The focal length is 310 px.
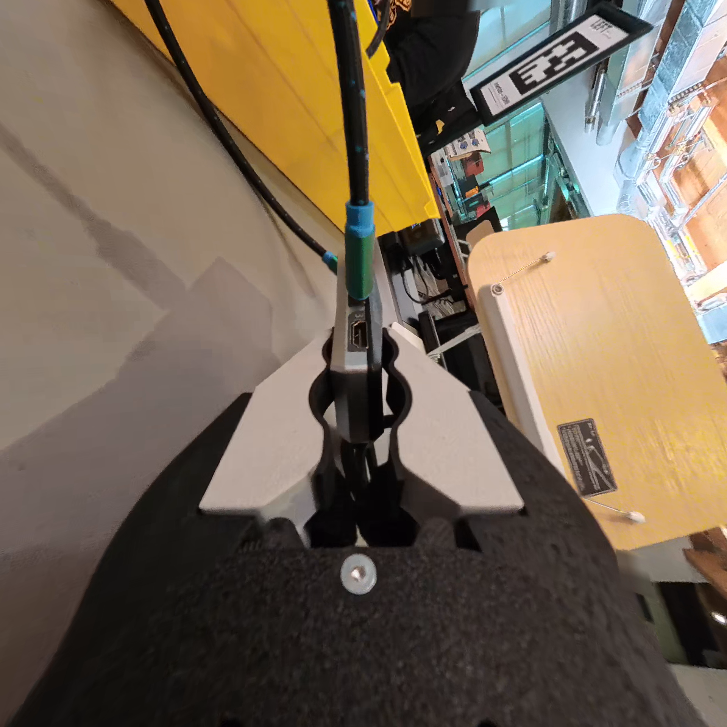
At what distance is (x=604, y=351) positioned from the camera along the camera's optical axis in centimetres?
32.5

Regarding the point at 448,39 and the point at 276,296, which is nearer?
the point at 276,296

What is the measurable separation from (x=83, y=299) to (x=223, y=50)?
0.566ft

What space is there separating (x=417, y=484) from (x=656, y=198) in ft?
18.32

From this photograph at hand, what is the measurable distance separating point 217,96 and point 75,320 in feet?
0.61

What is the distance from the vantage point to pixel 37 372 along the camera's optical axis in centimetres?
9.3

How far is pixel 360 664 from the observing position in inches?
1.59

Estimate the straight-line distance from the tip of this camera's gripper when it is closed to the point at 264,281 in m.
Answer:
0.09

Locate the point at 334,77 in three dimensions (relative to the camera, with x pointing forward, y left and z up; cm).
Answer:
(19.4, 1.8, 18.2)

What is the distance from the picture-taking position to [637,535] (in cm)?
28.6

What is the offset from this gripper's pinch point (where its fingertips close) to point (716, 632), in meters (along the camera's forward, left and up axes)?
(4.312, -5.174, -3.947)

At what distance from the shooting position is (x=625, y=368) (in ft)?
1.05

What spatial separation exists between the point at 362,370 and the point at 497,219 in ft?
9.44

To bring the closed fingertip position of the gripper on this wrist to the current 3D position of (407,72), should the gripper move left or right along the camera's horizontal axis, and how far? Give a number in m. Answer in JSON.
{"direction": "right", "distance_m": 0.138}

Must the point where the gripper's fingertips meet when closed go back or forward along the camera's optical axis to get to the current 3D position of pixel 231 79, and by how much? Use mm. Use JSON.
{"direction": "forward", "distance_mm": 39}

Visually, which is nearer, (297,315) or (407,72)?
(297,315)

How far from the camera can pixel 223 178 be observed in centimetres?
19.6

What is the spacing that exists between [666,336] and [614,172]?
5826mm

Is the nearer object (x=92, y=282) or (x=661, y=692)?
(x=661, y=692)

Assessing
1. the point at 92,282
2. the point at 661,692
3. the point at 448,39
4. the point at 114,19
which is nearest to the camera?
the point at 661,692

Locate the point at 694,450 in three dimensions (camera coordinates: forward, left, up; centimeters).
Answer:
(30.5, -33.1, -8.7)

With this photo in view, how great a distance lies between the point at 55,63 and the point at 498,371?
13.95 inches

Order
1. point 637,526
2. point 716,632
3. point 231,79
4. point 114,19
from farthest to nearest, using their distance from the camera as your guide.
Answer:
point 716,632 → point 637,526 → point 231,79 → point 114,19

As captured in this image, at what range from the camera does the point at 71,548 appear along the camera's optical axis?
0.290ft

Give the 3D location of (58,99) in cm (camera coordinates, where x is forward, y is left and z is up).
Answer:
(12.1, 12.2, 10.5)

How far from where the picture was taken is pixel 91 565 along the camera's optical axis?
0.300ft

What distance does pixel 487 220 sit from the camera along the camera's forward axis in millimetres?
2566
